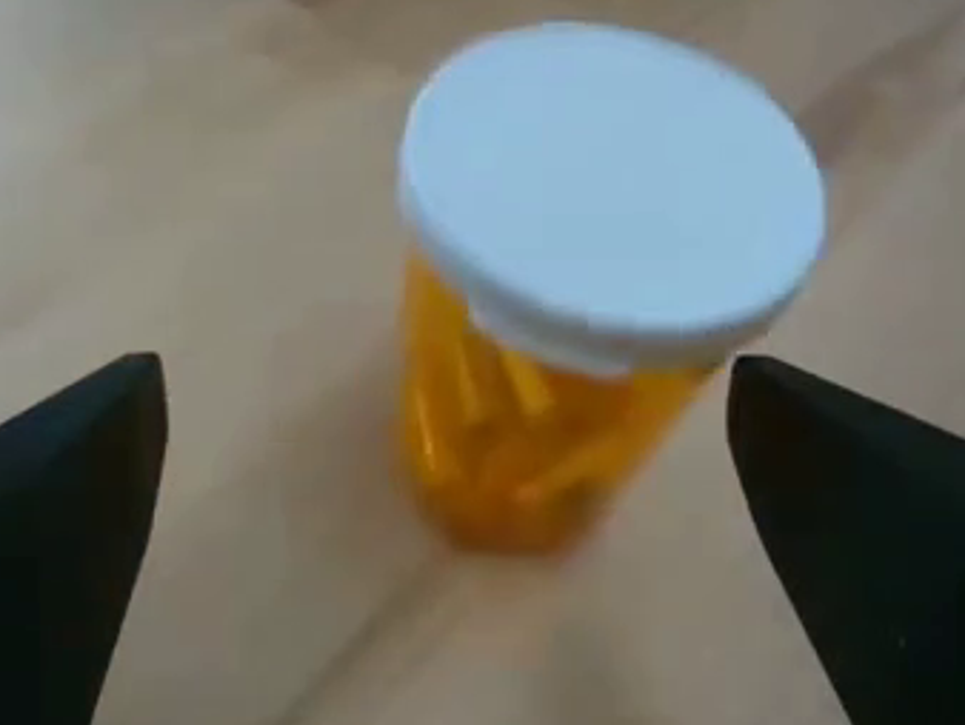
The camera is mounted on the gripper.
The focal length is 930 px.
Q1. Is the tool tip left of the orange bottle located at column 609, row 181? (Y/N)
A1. Y

